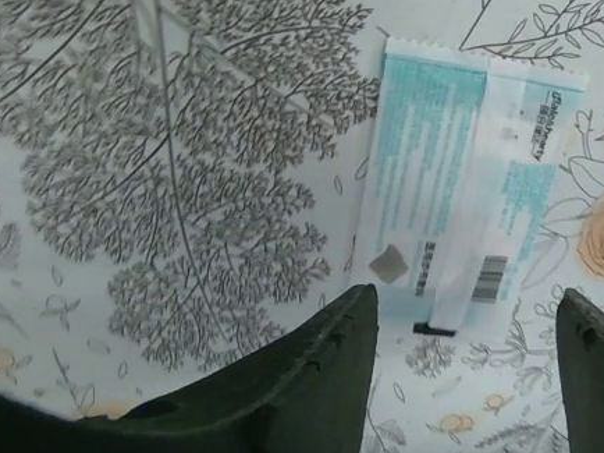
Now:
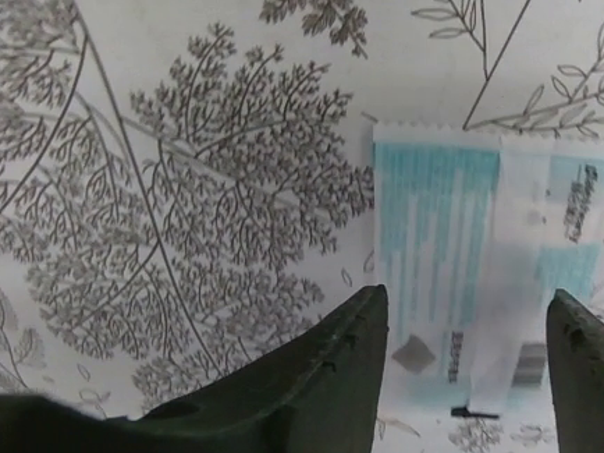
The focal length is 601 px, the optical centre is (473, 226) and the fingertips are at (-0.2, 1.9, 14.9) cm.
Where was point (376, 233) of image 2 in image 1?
[374, 139]
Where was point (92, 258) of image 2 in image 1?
[97, 149]
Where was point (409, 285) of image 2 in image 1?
[395, 192]
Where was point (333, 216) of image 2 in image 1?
[336, 122]
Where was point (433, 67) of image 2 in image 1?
out of view
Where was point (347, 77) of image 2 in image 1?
out of view
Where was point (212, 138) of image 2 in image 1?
[241, 37]
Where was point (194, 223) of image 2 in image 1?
[206, 119]
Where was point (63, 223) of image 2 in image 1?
[76, 109]
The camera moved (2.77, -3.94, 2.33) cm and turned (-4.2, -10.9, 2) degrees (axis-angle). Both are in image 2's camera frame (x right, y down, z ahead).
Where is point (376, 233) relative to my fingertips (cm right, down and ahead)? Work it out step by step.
Match in image 1: (374, 139)
Lens distortion: small
With the camera's turn undone = (374, 139) rotated by (4.2, 10.9, -2) degrees = (485, 96)
Disparity in y = 96 - 233 = -137 px
Pixels from centre = 96 - 226 = -130 px
Depth = (focal length × move down - pixels from centre × move ahead) / disparity = (601 × (-3.94) - (-130) × 2.33) / (-137) = (-2367.94 - (-302.9)) / (-137) = -2065.04 / (-137) = 15.1 cm
Right of the camera = (x - centre x) × depth / focal length = (376 - 473) × 15.1 / 601 = -2.4 cm
Down from the camera = (y - centre y) × depth / focal length = (233 - 226) × 15.1 / 601 = 0.2 cm
Offset = (right, down, depth) - fingertips = (-2.4, 0.2, 15.1) - (-0.2, 1.9, 14.9) = (-2.2, -1.7, 0.2) cm
Between the fingers? maybe
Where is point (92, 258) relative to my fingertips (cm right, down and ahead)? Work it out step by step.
Match in image 1: (97, 149)
Lens distortion: small
With the camera's turn undone = (97, 149) rotated by (4.2, 10.9, -2) degrees = (235, 123)
Disparity in x = 235 - 92 = 143 px
Pixels from centre = 235 - 473 = -238 px
Depth = (focal length × move right - pixels from centre × move ahead) / disparity = (601 × 2.77 - (-238) × 2.33) / 143 = (1664.77 - (-554.54)) / 143 = 2219.31 / 143 = 15.5 cm
Right of the camera = (x - centre x) × depth / focal length = (92 - 473) × 15.5 / 601 = -9.8 cm
Down from the camera = (y - centre y) × depth / focal length = (258 - 226) × 15.5 / 601 = 0.8 cm
Offset = (right, down, depth) - fingertips = (-9.8, 0.8, 15.5) - (-0.2, 1.9, 14.9) = (-9.6, -1.1, 0.6) cm
Between the fingers? no
